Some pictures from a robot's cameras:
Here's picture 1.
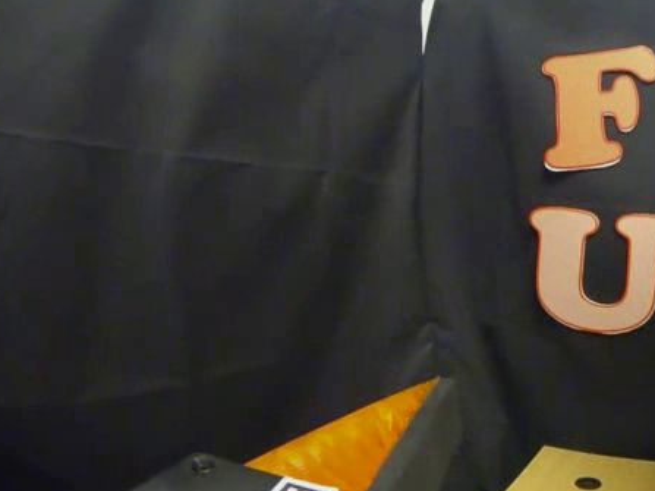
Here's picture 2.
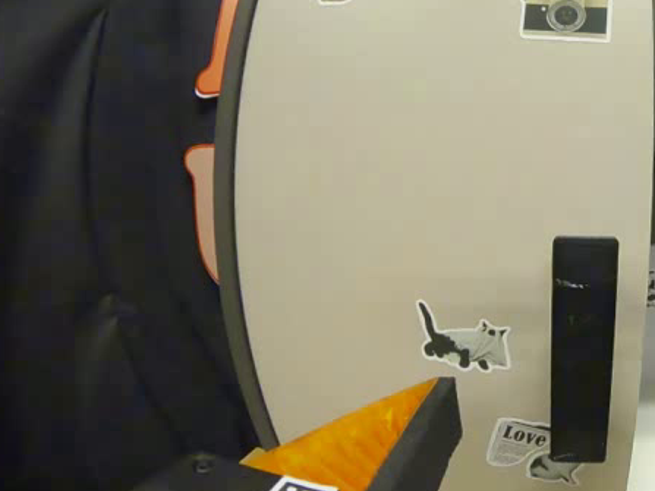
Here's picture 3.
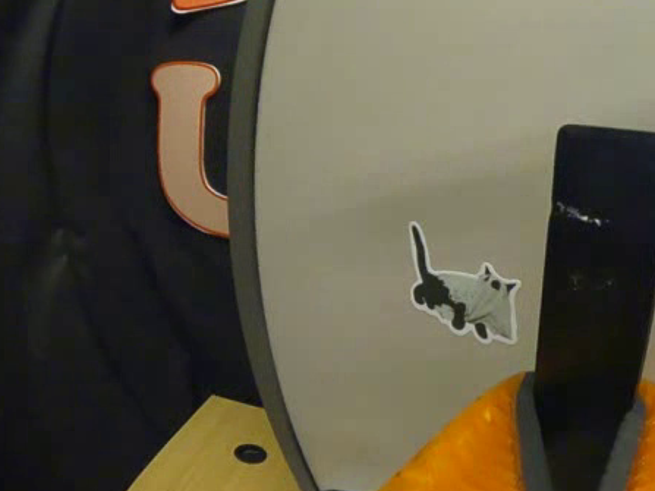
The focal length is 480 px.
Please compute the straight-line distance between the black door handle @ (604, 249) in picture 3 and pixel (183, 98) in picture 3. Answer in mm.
187 millimeters
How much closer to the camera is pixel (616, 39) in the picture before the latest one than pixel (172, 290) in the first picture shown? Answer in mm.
497 millimeters
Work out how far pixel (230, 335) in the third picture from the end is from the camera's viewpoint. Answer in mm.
757 millimeters
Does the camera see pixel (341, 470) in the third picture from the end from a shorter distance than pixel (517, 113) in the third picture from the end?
yes
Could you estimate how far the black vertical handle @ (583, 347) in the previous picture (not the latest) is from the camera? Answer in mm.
188 millimeters
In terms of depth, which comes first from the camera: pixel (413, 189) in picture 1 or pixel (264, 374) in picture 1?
pixel (264, 374) in picture 1
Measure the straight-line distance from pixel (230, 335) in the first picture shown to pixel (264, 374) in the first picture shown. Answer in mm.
108 millimeters
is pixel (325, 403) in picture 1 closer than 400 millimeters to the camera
no
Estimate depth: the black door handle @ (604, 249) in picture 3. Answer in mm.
94 millimeters
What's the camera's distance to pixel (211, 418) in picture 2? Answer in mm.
1173 millimeters
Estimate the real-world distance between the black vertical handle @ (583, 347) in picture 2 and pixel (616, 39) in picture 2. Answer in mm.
176 millimeters
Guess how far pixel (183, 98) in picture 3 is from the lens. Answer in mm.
203 millimeters
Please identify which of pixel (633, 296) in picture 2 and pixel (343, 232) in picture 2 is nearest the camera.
pixel (633, 296) in picture 2
